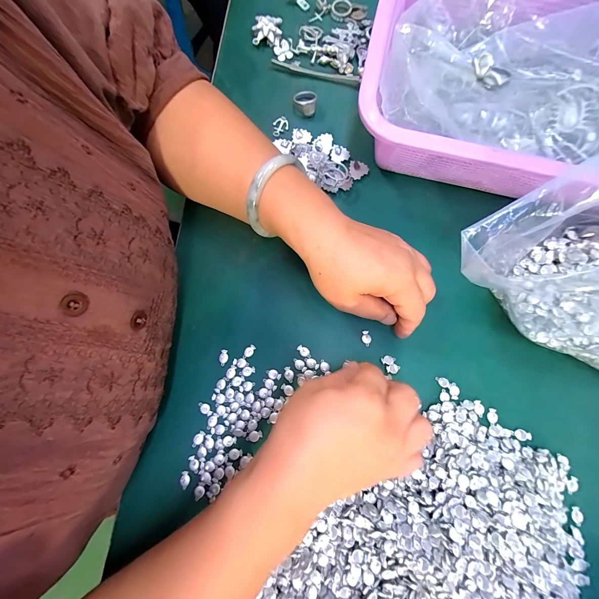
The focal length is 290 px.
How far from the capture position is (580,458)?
247 mm

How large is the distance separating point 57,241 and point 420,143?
0.24 metres

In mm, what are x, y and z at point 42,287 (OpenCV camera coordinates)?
(-138, -6, 154)

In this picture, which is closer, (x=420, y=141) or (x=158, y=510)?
(x=420, y=141)

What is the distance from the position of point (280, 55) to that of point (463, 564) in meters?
0.49

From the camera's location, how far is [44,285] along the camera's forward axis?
6.05 inches

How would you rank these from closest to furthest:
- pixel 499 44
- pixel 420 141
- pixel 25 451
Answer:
pixel 25 451
pixel 420 141
pixel 499 44

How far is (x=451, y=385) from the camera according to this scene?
256 mm

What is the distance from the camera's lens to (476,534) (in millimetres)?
214

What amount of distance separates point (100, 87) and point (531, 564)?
441mm

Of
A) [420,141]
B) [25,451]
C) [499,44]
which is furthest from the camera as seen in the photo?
[499,44]

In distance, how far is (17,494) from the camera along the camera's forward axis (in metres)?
0.14

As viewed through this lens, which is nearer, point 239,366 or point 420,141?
point 420,141

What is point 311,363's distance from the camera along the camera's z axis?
0.857 feet

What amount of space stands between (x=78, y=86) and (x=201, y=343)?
0.636ft

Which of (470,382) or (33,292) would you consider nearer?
(33,292)

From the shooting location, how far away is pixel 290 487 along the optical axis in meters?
0.16

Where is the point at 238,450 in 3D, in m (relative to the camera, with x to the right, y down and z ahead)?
(-0.053, 0.131, 0.249)

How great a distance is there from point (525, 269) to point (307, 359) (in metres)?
0.20

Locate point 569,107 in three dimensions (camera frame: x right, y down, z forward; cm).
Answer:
(23.6, -16.8, 25.1)

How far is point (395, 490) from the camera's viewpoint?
23.7 cm

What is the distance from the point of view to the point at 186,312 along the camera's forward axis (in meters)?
0.27

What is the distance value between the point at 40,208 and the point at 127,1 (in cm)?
14.8
